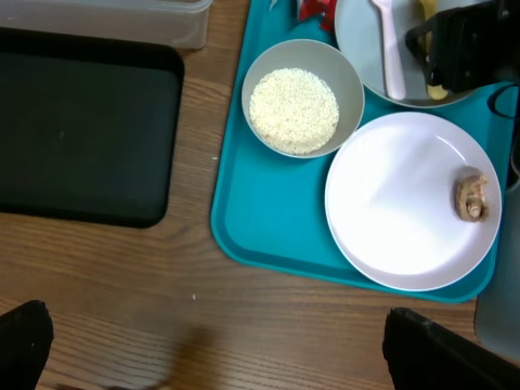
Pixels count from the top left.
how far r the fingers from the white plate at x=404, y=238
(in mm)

Distance is 348 mm.

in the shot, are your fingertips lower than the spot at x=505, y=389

No.

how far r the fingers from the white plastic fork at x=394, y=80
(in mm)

Distance is 387 mm.

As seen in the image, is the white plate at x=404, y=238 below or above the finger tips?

The white plate at x=404, y=238 appears above the finger tips in the image.

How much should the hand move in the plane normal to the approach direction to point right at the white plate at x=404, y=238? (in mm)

Shift 201 mm to the right and 136 mm down.

